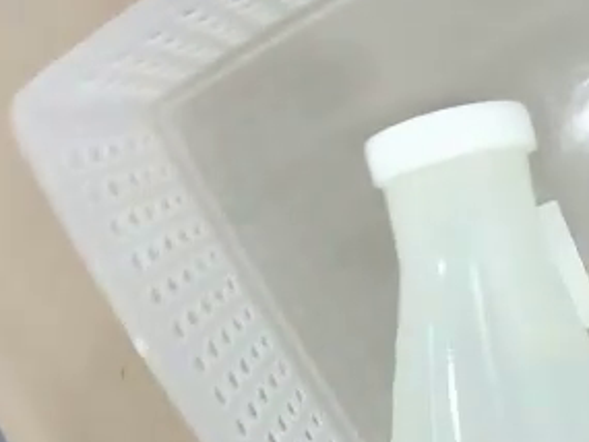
Is the spot at (579, 27) nearer the camera than the spot at (269, 296), or is it the reverse?
Answer: The spot at (579, 27) is nearer.
Range to the white basket seen at (94, 188)?
Answer: It's roughly 8 in from the lens.
i need the depth for the spot at (360, 168)
Answer: Roughly 10 in.
How far into the scene is the spot at (569, 246), counting from the camera?
Answer: It's roughly 10 in from the lens.
depth from camera for the spot at (315, 106)
Answer: Depth: 10 in.
Estimate the distance that separates the white basket seen at (94, 188) and the spot at (313, 180).
Answer: About 3 in, straight-line.
